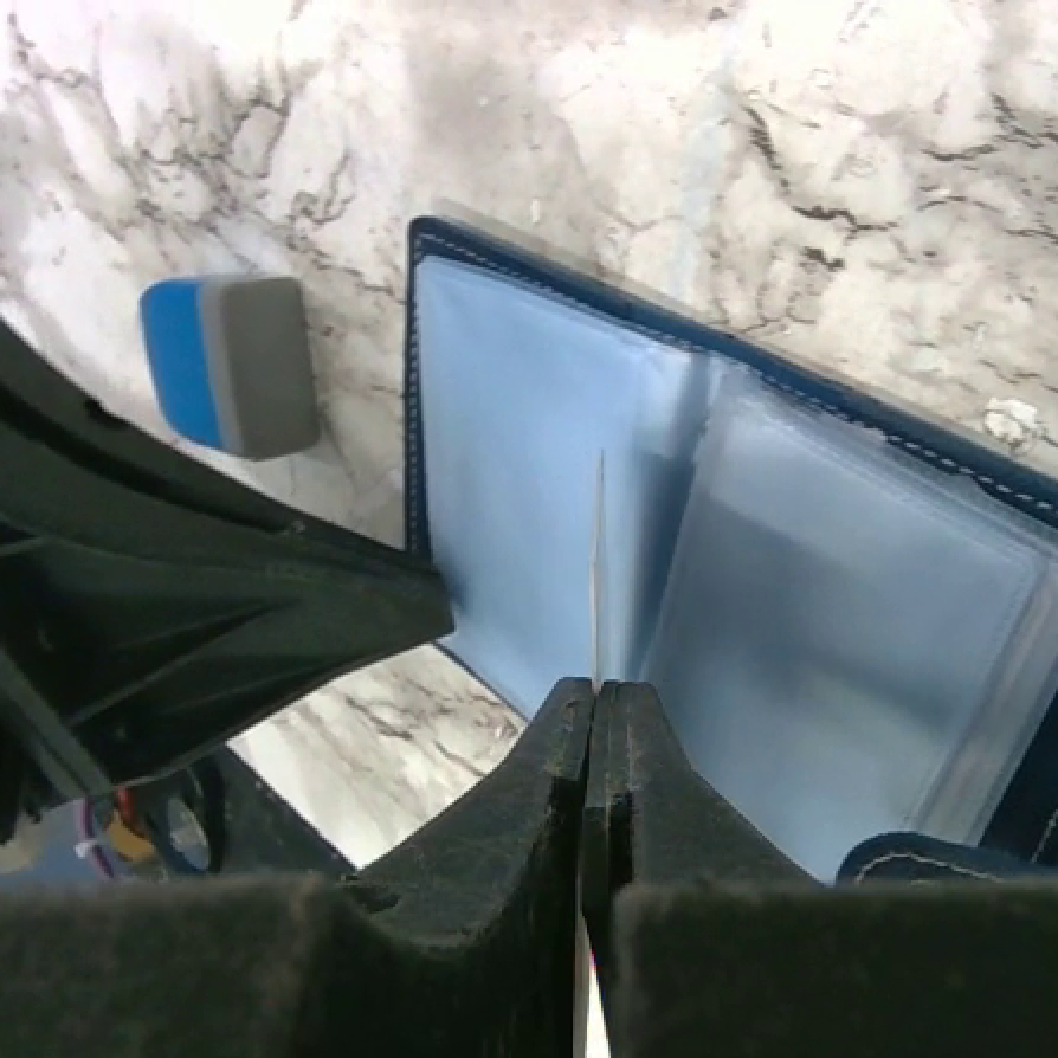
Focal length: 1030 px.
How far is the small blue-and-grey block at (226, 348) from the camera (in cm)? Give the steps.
Actual span ≈ 4.2 cm
Edges: (218, 277), (240, 456)
Apparent span = √((240 − 218)² + (456 − 277)²) = 180 px
Depth = focal length × actual span ÷ apparent span = 1030 × 4.2 ÷ 180 = 24.0 cm
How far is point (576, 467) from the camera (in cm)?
19.1
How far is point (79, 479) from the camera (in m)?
0.183
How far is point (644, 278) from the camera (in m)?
0.181
